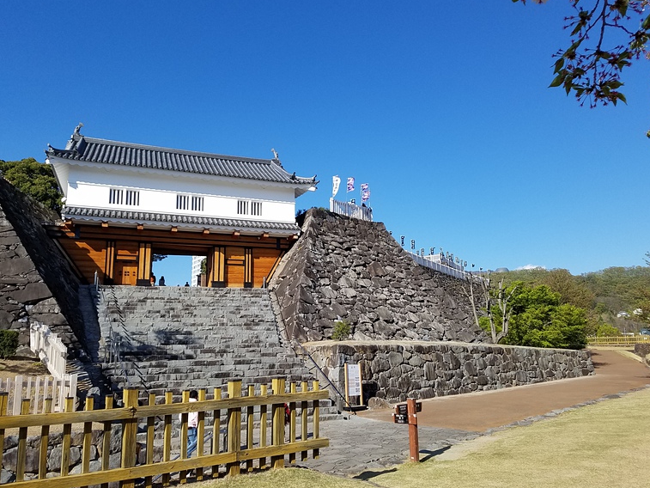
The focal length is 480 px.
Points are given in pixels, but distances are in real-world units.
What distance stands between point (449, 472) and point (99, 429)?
14.4 feet

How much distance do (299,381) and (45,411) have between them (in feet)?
29.0

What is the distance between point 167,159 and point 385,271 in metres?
12.0

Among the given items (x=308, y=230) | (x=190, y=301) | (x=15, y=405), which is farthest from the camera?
(x=308, y=230)

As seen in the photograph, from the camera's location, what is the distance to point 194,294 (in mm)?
18978

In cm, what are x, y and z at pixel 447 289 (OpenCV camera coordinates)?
(731, 274, 2876)

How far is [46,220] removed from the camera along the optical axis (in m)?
20.4

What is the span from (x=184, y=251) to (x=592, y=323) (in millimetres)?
38479

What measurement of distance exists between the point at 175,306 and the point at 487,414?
11.2 m

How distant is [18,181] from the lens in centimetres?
2695

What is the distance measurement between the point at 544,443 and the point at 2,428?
22.5 feet

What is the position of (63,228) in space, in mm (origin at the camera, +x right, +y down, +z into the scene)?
(-10573, -607, 19733)

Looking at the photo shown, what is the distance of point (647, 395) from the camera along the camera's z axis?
12.7 m

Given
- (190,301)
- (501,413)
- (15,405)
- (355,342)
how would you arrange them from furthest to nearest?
(190,301) > (355,342) > (501,413) > (15,405)

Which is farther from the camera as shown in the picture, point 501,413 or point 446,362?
point 446,362

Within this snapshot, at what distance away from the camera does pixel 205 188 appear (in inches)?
890

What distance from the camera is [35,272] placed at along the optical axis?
1344 cm

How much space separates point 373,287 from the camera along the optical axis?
22.5 meters

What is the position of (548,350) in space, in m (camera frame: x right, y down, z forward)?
(10.44, 5.00, 22.53)

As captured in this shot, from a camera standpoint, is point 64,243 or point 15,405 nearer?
point 15,405

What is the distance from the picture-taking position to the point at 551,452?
21.3 feet

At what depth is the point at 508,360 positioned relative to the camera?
19.3 metres

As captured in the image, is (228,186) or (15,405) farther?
(228,186)
